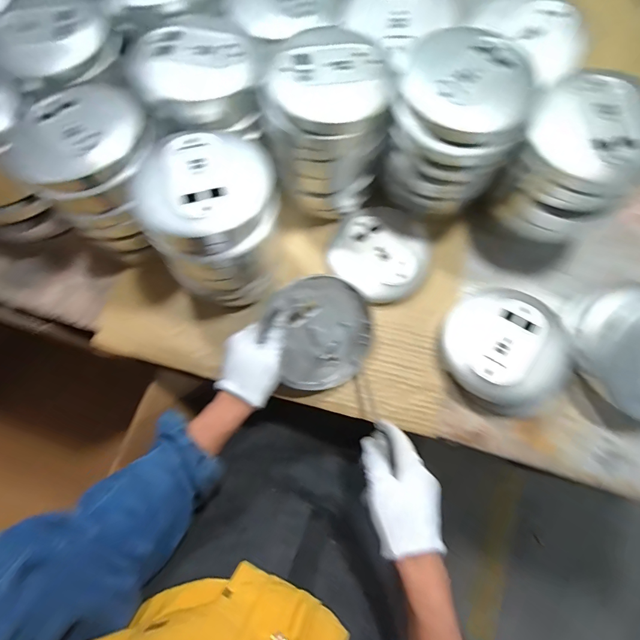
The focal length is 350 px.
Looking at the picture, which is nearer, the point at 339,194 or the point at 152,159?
the point at 152,159

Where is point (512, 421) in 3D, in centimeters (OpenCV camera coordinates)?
(22.7, 12.0, 41.5)

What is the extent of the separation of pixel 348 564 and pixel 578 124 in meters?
0.530

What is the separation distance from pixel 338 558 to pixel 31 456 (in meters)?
0.840

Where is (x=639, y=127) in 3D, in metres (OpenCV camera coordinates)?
(0.305, -0.184, 0.337)

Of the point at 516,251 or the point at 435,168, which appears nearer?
the point at 435,168

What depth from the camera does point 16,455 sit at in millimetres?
819

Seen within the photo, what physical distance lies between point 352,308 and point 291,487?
0.763 ft

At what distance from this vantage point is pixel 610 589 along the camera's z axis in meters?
1.050

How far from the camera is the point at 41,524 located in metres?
0.309

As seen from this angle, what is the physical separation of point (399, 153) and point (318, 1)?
8.43 inches

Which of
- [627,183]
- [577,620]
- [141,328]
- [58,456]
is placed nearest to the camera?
[627,183]

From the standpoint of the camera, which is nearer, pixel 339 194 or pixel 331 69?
pixel 331 69

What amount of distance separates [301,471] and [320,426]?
13.2cm

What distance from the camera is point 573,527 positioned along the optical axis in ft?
3.897

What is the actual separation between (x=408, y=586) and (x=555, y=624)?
1.328 m

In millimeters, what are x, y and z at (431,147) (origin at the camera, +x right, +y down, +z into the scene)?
(119, -185, 378)

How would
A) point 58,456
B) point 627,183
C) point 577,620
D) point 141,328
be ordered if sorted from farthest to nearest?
point 577,620 > point 58,456 > point 141,328 > point 627,183

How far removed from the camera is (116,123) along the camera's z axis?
0.365m

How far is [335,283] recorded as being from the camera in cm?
41.6

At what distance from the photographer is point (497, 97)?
1.153 ft

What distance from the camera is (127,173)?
0.366 m

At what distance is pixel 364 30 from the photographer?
0.406m
